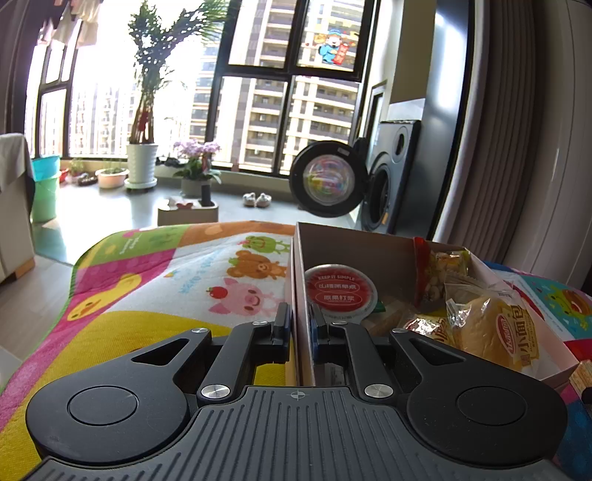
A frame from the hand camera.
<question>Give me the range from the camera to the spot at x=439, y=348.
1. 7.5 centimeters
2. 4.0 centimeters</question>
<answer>1</answer>
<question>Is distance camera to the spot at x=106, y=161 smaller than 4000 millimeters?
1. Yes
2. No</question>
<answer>1</answer>
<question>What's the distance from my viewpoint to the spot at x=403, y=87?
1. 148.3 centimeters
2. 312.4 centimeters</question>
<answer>1</answer>
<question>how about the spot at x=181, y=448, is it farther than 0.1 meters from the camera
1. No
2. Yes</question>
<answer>1</answer>
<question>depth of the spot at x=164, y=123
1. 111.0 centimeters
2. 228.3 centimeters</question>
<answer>2</answer>
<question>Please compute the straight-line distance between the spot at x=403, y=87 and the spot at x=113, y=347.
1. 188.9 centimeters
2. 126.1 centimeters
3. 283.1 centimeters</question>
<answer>1</answer>
